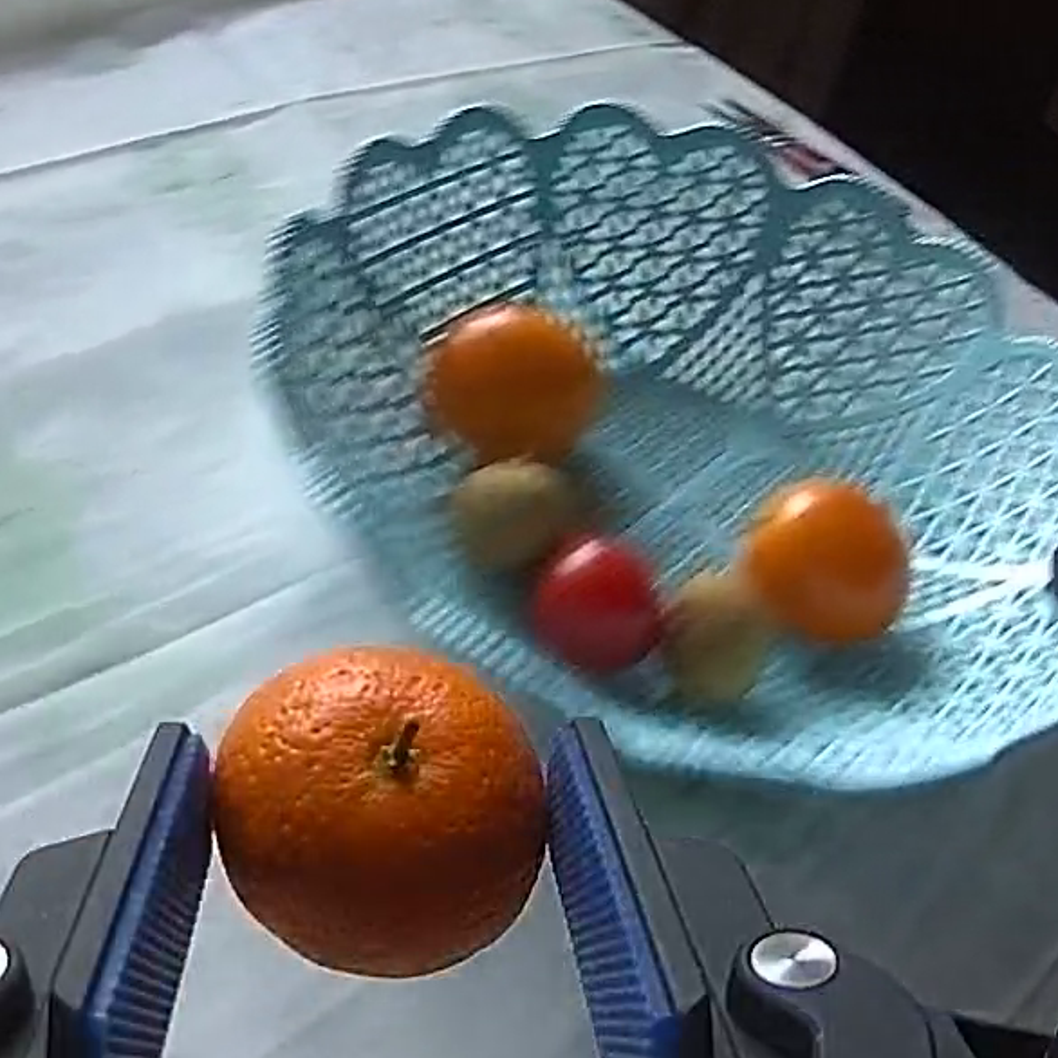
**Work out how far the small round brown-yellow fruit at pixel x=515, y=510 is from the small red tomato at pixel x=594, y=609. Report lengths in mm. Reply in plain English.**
28 millimetres

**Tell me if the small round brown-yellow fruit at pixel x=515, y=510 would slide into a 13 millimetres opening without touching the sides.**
nope

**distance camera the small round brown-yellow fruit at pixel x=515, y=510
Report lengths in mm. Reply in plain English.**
238 millimetres, roughly.

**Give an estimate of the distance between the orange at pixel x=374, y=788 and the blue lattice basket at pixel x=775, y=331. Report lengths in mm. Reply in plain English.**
Approximately 247 millimetres.

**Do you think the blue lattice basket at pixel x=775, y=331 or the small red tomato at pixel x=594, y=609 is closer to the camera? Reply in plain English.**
The small red tomato, by the look of it.

